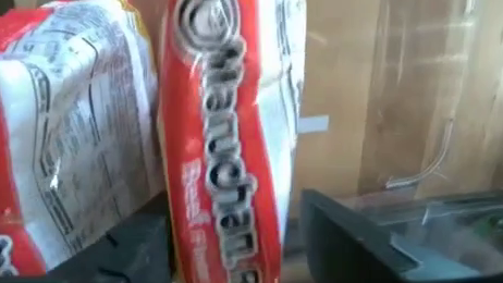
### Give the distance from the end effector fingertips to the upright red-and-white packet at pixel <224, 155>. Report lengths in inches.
1.3 inches

